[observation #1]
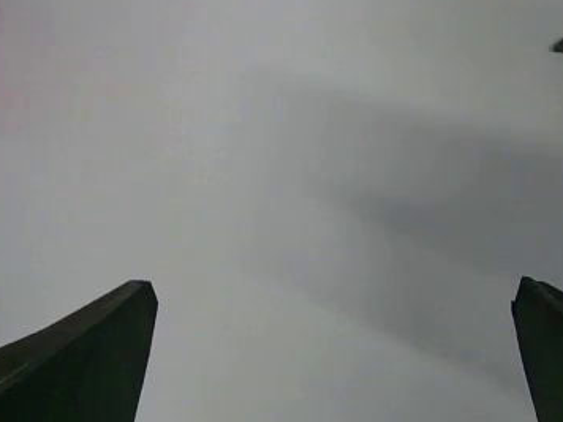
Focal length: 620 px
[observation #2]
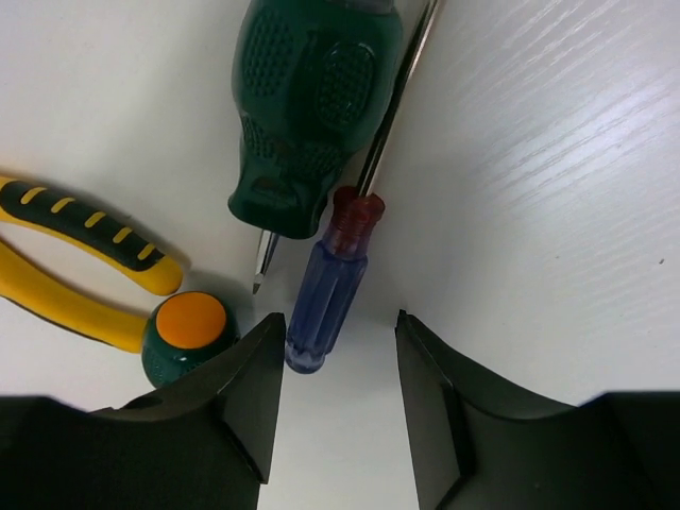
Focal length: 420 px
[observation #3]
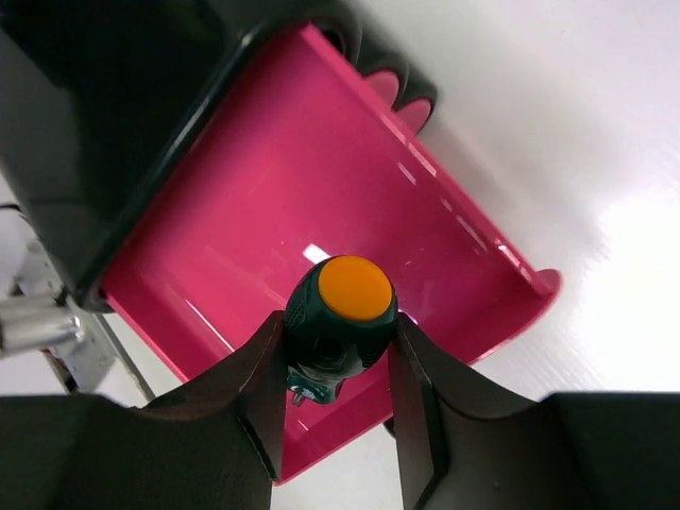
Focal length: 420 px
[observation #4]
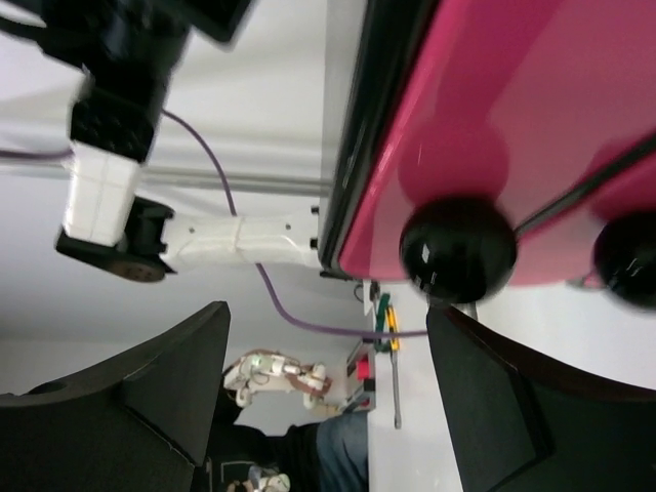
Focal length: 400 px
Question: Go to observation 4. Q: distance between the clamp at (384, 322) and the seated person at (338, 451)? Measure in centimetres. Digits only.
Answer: 45.7

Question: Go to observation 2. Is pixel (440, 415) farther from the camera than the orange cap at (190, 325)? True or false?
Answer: false

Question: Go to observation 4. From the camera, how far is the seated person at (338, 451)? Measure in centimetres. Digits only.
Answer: 104.2

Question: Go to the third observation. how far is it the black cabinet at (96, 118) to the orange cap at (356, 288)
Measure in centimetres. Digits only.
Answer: 14.2

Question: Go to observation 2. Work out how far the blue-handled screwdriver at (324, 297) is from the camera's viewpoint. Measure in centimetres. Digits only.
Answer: 13.1

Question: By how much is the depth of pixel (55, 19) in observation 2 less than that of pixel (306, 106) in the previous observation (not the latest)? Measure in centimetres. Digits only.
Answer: 6.6

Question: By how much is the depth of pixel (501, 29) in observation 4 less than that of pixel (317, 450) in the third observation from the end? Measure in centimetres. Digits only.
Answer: 15.0

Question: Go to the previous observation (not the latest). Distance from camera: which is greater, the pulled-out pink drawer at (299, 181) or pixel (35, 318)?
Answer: pixel (35, 318)

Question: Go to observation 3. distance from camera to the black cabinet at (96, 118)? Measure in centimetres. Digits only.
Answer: 17.8

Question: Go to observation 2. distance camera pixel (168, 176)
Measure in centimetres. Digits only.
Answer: 12.9

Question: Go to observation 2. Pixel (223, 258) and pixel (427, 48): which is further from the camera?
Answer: pixel (223, 258)

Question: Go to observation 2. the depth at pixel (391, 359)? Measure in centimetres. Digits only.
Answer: 16.5

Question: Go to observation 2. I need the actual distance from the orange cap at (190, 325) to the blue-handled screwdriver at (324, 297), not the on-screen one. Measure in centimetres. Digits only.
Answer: 4.5

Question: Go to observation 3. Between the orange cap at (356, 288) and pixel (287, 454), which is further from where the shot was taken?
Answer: pixel (287, 454)

